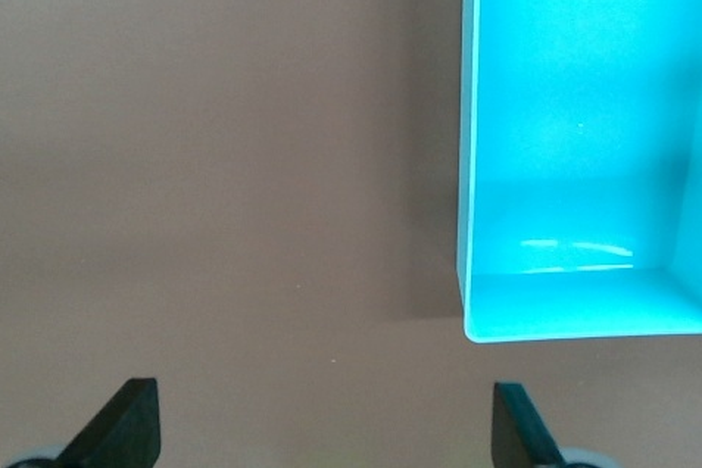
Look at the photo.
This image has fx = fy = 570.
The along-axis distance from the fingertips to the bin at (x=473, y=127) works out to 28.3 centimetres.
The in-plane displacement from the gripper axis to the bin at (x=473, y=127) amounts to 9.4 centimetres right and 7.4 centimetres up.
